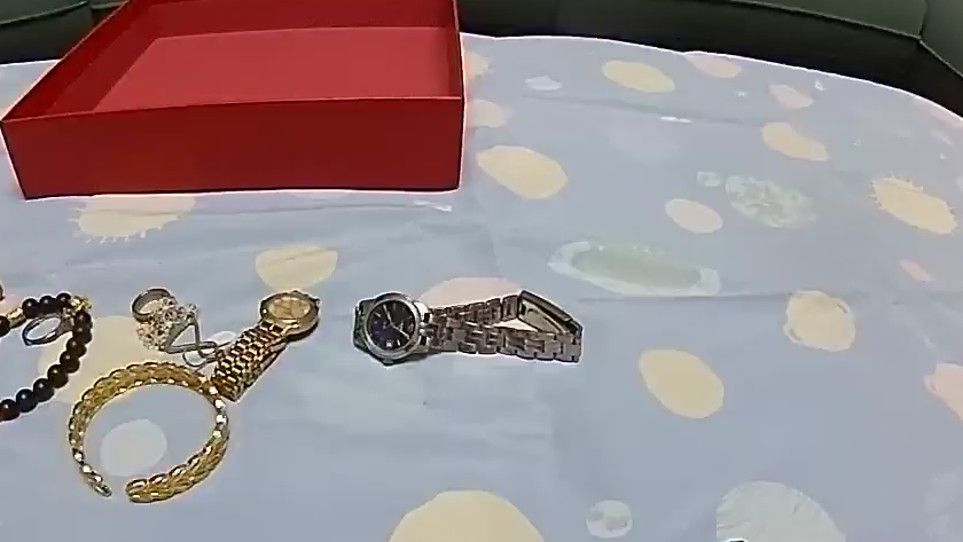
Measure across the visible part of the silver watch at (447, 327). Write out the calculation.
Physical size ≈ 8.8 cm
Edge pixels: (353, 329), (580, 326)
Apparent size = √((580 - 353)² + (329 - 326)²) = 227 px
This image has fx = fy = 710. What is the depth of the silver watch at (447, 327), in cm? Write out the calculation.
Distance = focal length × physical size / apparent size = 710 × 8.8 / 227 = 27.5 cm
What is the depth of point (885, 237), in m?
0.32
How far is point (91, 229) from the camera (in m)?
0.32
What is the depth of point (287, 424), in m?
0.24
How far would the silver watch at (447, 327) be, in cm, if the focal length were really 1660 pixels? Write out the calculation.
Distance = focal length × physical size / apparent size = 1660 × 8.8 / 227 = 64.4 cm
